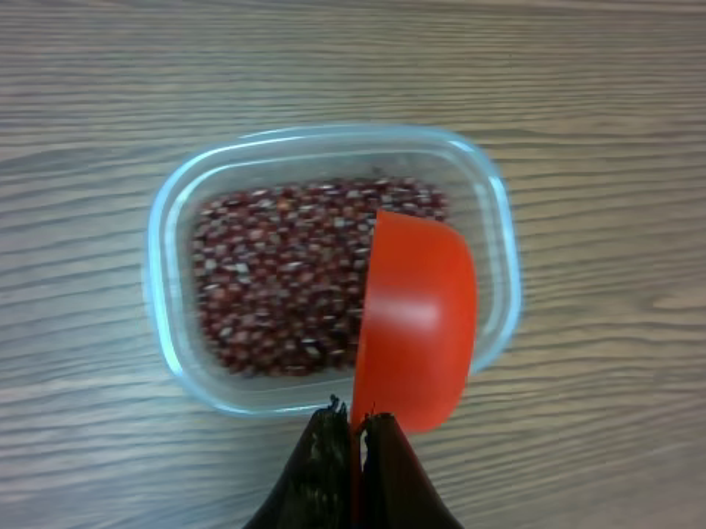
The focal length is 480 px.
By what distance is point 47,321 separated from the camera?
0.800 feet

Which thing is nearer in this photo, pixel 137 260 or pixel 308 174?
pixel 308 174

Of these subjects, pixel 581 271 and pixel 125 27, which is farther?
pixel 581 271

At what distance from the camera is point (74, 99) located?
0.25 metres

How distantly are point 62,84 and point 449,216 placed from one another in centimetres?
21.4

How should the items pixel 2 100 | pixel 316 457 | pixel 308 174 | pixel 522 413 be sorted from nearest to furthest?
pixel 316 457
pixel 308 174
pixel 2 100
pixel 522 413

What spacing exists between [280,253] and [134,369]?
4.01 inches

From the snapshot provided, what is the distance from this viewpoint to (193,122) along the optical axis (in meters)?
0.26

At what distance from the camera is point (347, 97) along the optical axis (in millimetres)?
282

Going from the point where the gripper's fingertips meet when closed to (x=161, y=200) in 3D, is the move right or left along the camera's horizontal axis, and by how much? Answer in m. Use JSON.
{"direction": "left", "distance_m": 0.077}

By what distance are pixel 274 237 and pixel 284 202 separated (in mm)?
19

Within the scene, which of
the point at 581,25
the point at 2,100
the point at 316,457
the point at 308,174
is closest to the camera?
the point at 316,457

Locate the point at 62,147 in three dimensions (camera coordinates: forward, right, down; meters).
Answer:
(0.251, -0.151, -0.061)

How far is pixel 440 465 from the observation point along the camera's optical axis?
0.28m

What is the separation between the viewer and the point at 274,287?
221mm

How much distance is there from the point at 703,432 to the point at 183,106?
1.274ft

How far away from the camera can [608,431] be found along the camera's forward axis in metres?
0.30

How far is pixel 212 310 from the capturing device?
0.21m

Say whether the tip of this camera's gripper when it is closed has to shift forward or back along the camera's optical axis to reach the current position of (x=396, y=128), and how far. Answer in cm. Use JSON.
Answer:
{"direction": "forward", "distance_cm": 11.4}

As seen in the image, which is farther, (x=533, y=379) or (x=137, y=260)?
(x=533, y=379)

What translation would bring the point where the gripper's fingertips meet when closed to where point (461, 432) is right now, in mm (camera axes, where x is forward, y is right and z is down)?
(186, 62, 65)

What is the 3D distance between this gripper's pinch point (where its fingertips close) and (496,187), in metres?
0.15

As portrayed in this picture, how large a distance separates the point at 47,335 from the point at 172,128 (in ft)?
0.41

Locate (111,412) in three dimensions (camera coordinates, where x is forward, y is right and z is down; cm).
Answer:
(24.6, -12.3, 7.5)

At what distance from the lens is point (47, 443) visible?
24.0 cm

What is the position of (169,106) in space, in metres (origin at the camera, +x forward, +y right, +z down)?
(0.262, -0.100, -0.086)
